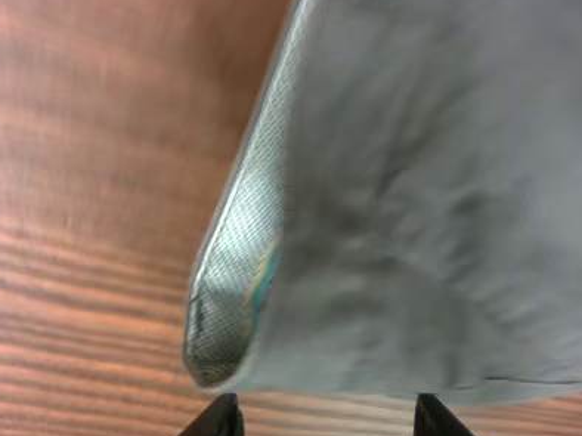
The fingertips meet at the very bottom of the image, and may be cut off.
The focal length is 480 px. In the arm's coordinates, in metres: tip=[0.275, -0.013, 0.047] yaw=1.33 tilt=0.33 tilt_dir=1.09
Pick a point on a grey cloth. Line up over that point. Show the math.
Grey cloth: at (542, 226)
Going straight down, the gripper lands at: (266, 258)
Error right in the picture ≈ 0.104 m
Error up in the picture ≈ -0.005 m, ignoring height (the point only appears above the landing spot because of the viewpoint)
Picture right, in the arm's axes = (cos(yaw), sin(yaw)) = (cos(1.33), sin(1.33)) = (0.238, 0.971)
Picture up, in the arm's axes = (-sin(yaw), cos(yaw)) = (-0.971, 0.238)
Move = error right * picture right + error up * picture up = 0.104 * (0.238, 0.971) + (-0.005) * (-0.971, 0.238) = (0.030, 0.100) m
New position = tip + move = (0.275, -0.013) + (0.030, 0.100) = (0.305, 0.087) m
Distance to move = sqrt(0.030^2 + 0.100^2) = 0.104 m
Already lined up (within 0.02 m)? 0.104 >= 0.02, so no
